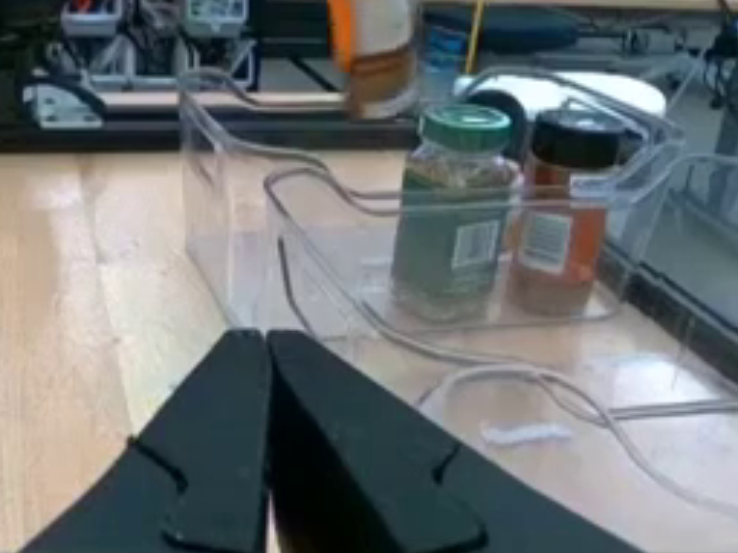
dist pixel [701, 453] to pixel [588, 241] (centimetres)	12.2
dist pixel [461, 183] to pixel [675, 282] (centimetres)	15.5
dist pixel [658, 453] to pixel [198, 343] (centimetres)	21.4
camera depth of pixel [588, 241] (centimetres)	52.3
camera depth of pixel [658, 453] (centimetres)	44.6
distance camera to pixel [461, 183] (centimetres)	48.5
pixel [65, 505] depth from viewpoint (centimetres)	34.8
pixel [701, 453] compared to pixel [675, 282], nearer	pixel [701, 453]
